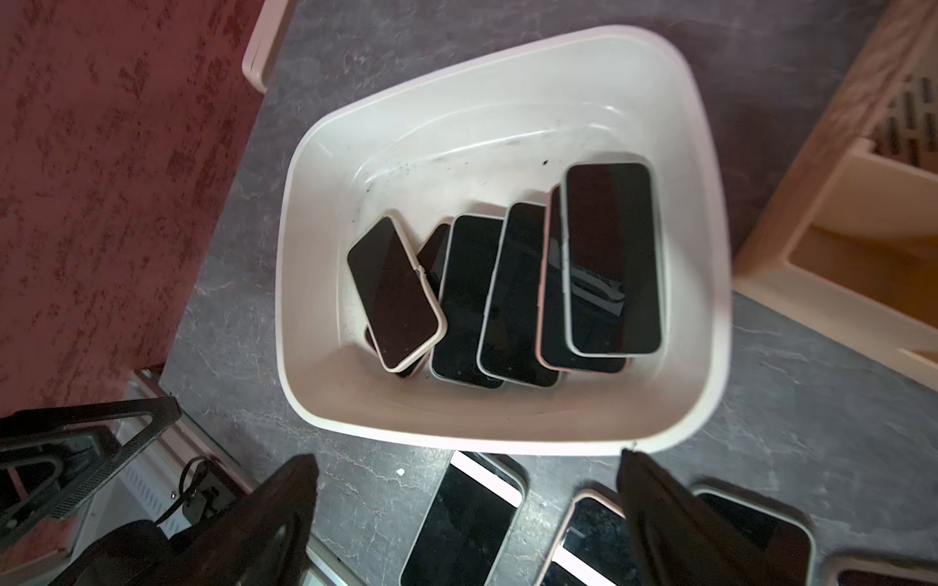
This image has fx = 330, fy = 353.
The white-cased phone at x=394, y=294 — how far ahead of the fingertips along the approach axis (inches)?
9.2
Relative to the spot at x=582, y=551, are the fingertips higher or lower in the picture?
higher
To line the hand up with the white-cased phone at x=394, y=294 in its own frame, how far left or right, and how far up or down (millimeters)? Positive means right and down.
(-72, 63)
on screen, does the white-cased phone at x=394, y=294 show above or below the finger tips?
above
